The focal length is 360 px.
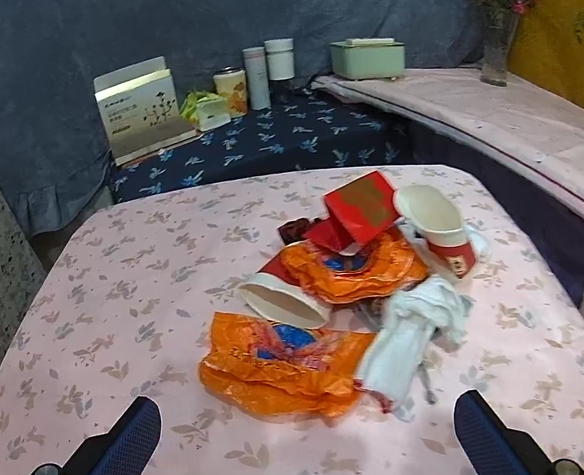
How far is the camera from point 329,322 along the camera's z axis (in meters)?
0.33

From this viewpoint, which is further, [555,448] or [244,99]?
[244,99]

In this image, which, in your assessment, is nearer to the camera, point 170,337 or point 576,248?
point 170,337

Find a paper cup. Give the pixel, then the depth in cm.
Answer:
(283, 303), 32.4 cm

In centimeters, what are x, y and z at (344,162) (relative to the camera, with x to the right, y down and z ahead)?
(12.6, -18.3, 85.5)

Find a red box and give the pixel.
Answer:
[362, 209]

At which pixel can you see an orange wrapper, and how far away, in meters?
(280, 370), 0.274 meters

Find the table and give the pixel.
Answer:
(128, 273)

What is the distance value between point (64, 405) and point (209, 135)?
721 mm

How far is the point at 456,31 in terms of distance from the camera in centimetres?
107.5

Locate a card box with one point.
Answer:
(143,109)

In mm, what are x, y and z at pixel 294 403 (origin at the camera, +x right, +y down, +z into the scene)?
(1, 125, 252)

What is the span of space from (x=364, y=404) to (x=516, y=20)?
4.345 ft

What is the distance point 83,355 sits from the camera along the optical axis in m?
0.32

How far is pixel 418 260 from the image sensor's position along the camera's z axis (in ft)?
1.05

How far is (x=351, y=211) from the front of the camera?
1.018ft

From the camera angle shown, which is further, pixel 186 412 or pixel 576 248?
pixel 576 248

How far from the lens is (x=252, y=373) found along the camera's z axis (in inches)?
10.66

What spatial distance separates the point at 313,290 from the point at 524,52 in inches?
51.21

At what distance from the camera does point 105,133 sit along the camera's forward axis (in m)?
0.86

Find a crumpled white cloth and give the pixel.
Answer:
(412, 344)

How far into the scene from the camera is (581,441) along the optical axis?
18.6 centimetres

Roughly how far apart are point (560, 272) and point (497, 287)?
495mm
